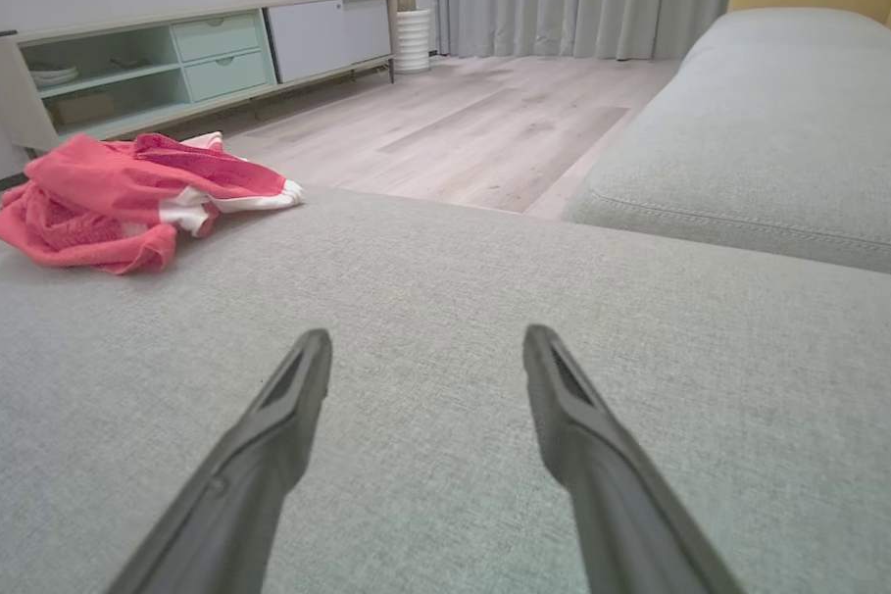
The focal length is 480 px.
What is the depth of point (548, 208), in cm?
128.3
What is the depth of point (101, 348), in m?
0.269
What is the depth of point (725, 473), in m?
0.168
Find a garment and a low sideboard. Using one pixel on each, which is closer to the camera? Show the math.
Garment: at (125, 201), depth ≈ 34.0 cm
Low sideboard: at (183, 70), depth ≈ 189.7 cm
Depths: 34.0 < 189.7
Closer to the camera: garment
